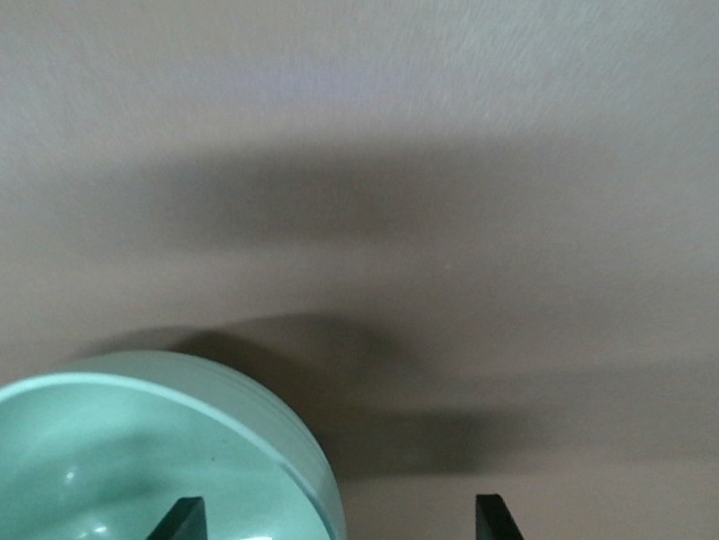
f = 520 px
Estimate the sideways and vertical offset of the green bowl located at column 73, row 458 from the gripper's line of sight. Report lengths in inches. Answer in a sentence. Slide 4.3 in to the left and 0.0 in up.
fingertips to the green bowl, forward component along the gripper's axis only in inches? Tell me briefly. Around 1.5 in to go.
